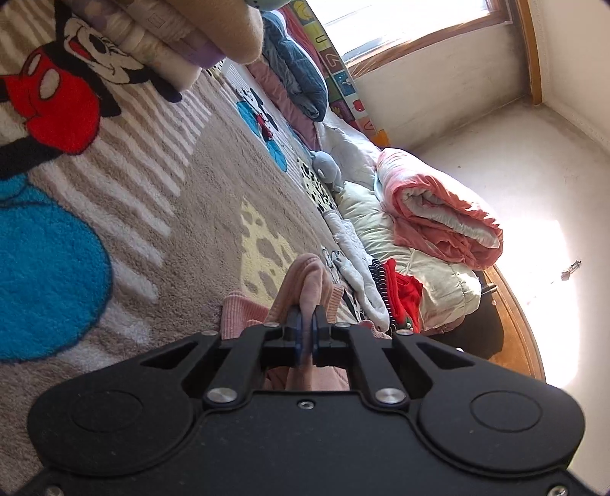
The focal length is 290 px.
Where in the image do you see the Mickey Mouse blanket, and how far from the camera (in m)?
(171, 213), 0.179 m

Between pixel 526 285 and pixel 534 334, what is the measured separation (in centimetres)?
26.0

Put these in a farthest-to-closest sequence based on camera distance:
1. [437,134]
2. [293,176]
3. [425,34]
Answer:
1. [437,134]
2. [425,34]
3. [293,176]

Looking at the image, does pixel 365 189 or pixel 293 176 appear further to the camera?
pixel 365 189

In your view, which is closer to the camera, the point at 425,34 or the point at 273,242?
the point at 273,242

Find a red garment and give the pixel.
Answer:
(403, 293)

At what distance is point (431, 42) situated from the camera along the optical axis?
53.59 inches

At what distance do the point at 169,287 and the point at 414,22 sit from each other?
2.021 metres

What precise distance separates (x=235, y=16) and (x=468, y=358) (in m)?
0.310

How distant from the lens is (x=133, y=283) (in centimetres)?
12.2

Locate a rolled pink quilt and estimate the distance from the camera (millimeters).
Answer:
[438, 213], 974 millimeters

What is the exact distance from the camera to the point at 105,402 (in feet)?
0.152

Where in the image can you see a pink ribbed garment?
[305, 275]

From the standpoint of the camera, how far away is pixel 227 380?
0.064m

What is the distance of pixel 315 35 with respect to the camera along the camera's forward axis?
1.253 meters

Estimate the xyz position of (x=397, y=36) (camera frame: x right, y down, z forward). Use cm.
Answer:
(58.2, -133.8, 138.8)

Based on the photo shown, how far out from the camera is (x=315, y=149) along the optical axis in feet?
4.049

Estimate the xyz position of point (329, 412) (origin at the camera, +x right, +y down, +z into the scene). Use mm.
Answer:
(5, 37, 55)

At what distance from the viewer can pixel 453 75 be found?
1.549 metres

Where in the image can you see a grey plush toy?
(324, 168)

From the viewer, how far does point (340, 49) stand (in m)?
1.452

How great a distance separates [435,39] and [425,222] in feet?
4.467
